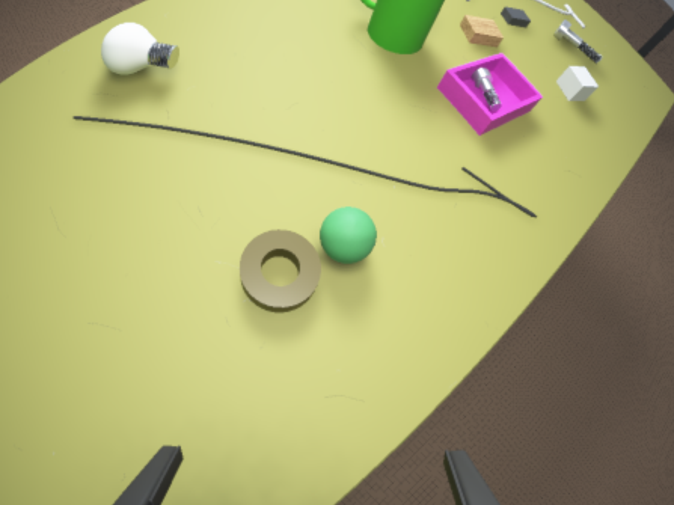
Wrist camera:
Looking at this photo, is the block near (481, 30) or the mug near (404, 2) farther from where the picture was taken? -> The block.
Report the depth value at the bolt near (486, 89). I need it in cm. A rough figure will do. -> Roughly 47 centimetres from the viewpoint.
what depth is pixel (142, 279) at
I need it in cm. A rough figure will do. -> It's roughly 33 centimetres from the lens.
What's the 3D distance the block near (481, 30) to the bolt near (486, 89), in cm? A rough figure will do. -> Looks like 12 centimetres.
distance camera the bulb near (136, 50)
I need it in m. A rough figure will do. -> About 0.37 metres from the camera.
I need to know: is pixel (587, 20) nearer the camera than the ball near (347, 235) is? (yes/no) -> no
